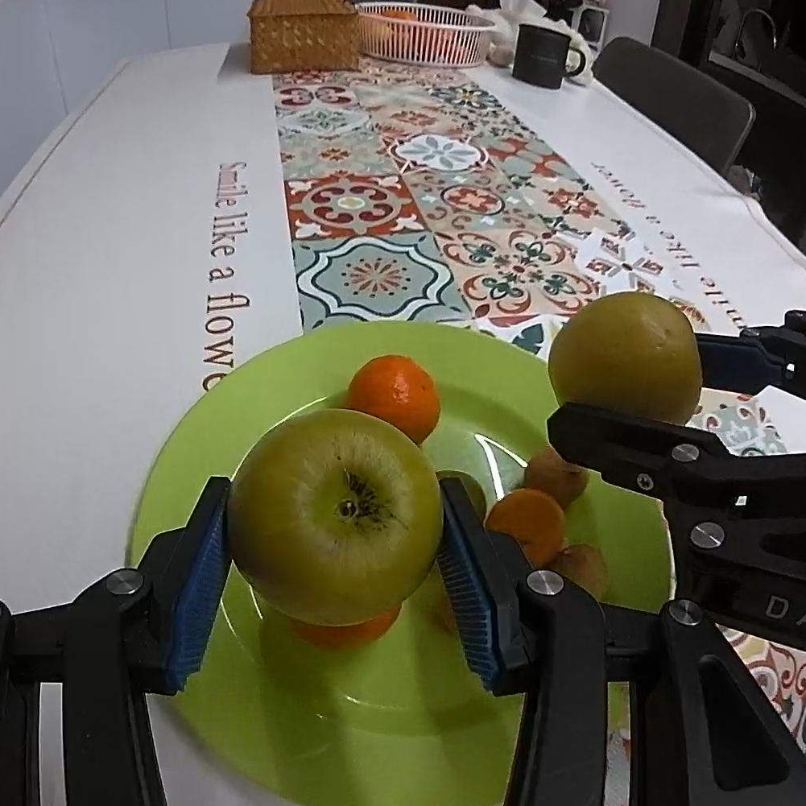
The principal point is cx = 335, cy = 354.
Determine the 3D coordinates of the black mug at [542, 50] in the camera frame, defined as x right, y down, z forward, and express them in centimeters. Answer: (32.0, -47.9, 59.9)
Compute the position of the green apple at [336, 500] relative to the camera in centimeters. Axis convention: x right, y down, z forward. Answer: (0.1, 2.8, 10.0)
